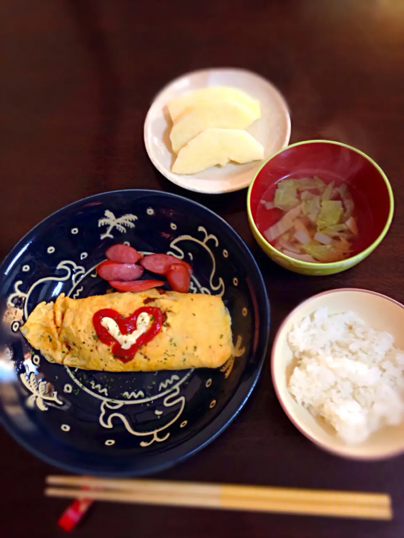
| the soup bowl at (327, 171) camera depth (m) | 0.403 |
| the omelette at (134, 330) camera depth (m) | 0.393 |
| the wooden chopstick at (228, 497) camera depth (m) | 0.349 |
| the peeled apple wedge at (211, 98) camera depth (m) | 0.436 |
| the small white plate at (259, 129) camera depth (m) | 0.437 |
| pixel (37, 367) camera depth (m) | 0.407 |
